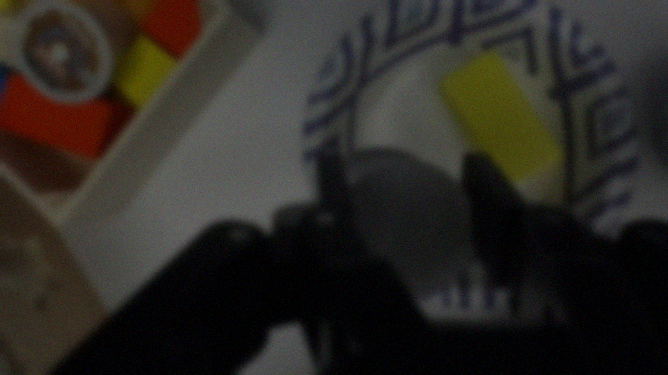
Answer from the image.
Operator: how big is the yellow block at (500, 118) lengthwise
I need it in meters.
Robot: 0.059
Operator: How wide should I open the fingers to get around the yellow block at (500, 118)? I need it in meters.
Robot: 0.031
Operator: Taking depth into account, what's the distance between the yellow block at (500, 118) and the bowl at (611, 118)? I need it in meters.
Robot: 0.047
